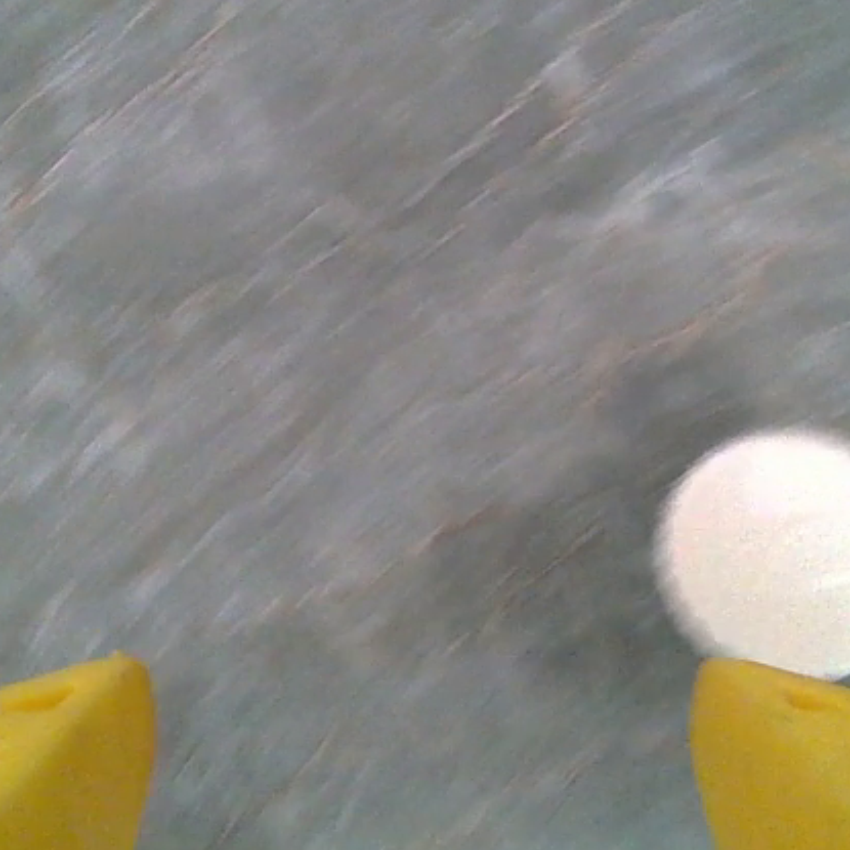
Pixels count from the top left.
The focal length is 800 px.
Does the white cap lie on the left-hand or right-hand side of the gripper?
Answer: right
